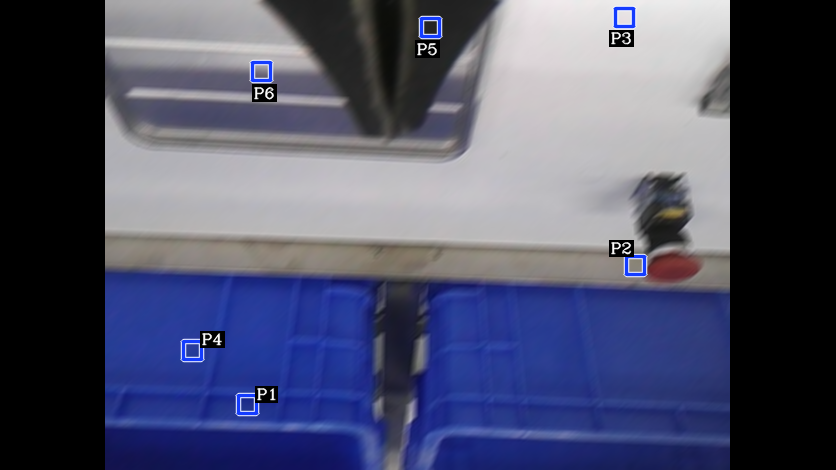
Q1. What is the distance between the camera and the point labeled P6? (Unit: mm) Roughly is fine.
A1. 384 millimetres

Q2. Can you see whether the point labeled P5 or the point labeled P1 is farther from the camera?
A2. the point labeled P1

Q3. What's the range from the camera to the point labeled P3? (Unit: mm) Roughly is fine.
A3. 348 millimetres

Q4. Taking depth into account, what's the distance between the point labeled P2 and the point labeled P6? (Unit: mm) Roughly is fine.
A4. 397 millimetres

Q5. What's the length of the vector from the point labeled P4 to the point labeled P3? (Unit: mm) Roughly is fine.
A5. 424 millimetres

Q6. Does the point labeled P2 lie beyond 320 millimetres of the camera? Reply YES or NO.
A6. YES

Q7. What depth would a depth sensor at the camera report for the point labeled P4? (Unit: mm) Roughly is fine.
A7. 535 millimetres

